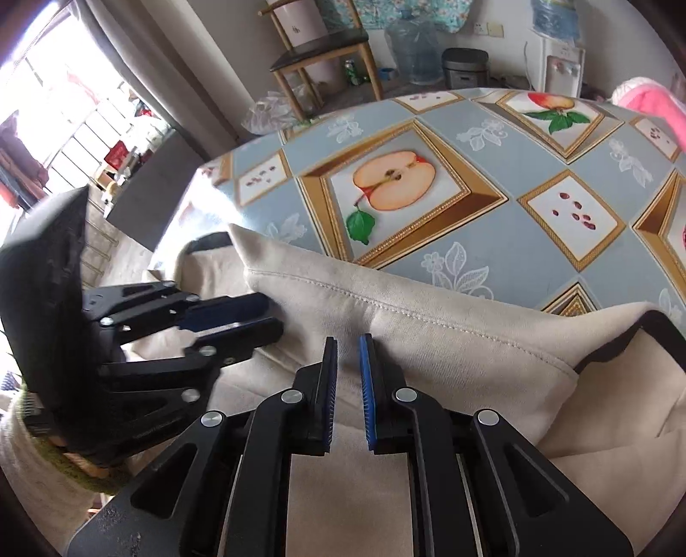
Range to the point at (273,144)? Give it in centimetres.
29.8 centimetres
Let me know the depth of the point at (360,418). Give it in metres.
0.117 metres
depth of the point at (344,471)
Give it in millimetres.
108 millimetres
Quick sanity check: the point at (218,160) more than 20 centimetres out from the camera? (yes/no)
yes
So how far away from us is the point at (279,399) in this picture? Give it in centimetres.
7.5 centimetres
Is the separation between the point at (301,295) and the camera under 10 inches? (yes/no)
yes
